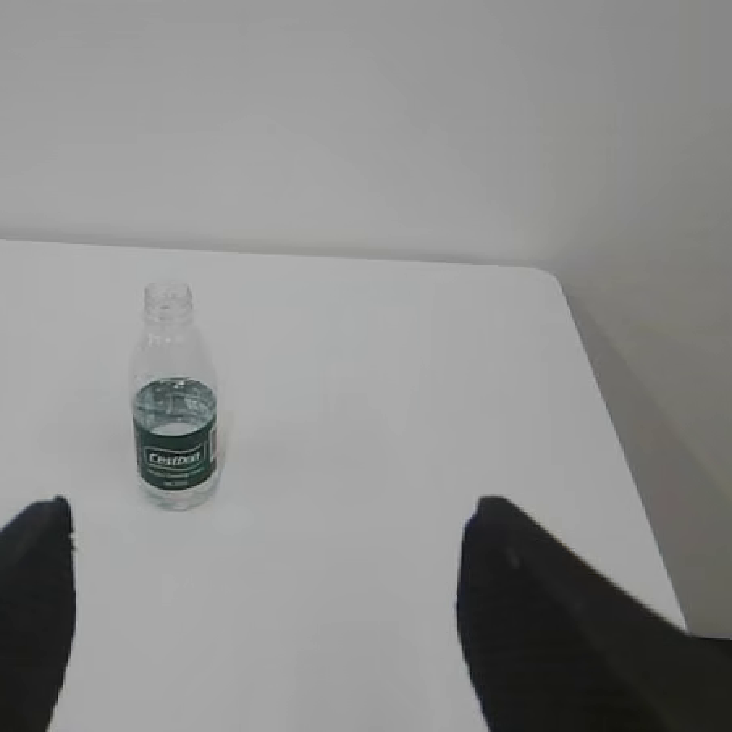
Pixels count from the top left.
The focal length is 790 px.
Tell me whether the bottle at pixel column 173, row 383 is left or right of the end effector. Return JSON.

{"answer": "left"}

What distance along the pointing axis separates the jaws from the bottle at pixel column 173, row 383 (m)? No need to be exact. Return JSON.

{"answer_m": 0.36}

